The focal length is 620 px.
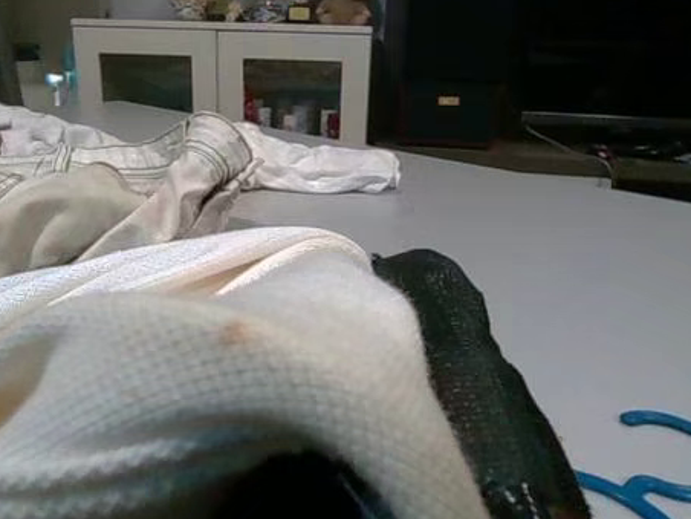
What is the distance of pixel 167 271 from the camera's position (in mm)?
91

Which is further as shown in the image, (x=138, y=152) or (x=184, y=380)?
(x=138, y=152)

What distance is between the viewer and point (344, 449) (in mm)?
62

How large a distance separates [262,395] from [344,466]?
0.01m

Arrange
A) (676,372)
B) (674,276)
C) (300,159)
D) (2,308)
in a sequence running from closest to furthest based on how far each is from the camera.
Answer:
(2,308)
(676,372)
(674,276)
(300,159)

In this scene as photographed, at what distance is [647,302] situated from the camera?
1.522ft

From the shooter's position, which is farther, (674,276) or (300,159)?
(300,159)

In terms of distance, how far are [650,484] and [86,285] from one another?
26.0cm

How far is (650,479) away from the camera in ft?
0.90

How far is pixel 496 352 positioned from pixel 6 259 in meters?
0.37

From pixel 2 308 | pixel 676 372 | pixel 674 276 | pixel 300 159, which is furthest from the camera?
pixel 300 159

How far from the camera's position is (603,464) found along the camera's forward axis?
28.2 centimetres

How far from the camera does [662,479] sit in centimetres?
27.3

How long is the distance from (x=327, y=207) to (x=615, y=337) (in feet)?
1.11

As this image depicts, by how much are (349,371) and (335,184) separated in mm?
671

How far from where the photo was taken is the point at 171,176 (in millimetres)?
452

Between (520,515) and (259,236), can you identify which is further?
(259,236)

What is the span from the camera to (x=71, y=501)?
63 mm

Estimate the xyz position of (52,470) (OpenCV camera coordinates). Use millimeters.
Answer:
(-30, 22, 64)

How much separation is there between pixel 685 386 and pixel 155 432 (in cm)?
35.6

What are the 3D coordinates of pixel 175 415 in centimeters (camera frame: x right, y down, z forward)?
(-1.7, 1.6, 6.2)

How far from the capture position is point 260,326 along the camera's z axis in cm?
6.6

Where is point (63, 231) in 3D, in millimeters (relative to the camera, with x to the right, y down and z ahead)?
(-185, -18, 398)
